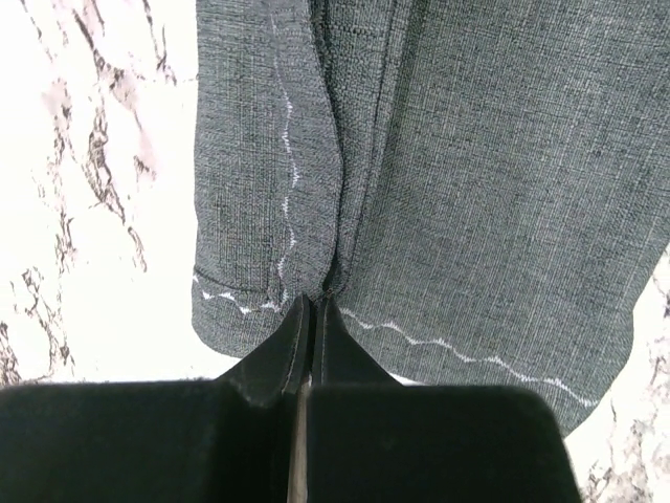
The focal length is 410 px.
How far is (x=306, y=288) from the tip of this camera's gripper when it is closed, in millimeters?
11

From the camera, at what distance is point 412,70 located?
0.136m

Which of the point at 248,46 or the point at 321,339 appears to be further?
the point at 248,46

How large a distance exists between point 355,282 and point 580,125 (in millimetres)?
97

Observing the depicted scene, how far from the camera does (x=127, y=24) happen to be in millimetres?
152

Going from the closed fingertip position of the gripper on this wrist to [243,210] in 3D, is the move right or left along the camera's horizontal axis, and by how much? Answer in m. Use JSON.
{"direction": "left", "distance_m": 0.029}

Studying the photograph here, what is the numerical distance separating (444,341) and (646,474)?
0.131 meters

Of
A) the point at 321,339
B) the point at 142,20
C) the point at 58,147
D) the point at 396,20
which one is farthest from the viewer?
the point at 58,147

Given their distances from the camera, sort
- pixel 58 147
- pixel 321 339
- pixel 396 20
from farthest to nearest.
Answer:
pixel 58 147
pixel 396 20
pixel 321 339

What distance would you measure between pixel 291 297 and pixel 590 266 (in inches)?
4.45

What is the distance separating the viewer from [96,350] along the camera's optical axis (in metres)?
0.207

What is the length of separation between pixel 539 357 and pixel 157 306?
170mm

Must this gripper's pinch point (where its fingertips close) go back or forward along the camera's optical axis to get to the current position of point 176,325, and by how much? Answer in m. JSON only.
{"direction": "forward", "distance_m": 0.047}

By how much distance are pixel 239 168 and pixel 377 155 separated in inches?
1.97

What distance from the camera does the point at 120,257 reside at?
18.7 centimetres

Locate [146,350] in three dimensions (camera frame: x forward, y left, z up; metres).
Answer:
(0.204, 0.096, -0.047)

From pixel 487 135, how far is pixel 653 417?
6.09 inches

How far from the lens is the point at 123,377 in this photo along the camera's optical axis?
211 mm

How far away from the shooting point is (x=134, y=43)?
6.08 inches

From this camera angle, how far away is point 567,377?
166 millimetres

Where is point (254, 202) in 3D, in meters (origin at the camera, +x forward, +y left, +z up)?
(0.152, 0.031, 0.020)

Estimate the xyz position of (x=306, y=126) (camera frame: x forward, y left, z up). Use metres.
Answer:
(0.139, 0.011, 0.044)

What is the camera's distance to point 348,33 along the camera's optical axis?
12.8 centimetres

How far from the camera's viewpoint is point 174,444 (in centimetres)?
3.1

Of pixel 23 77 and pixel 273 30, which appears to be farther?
pixel 23 77

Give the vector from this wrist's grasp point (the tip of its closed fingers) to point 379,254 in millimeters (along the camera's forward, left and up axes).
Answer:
(10, -22, 20)

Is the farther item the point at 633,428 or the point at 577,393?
the point at 633,428
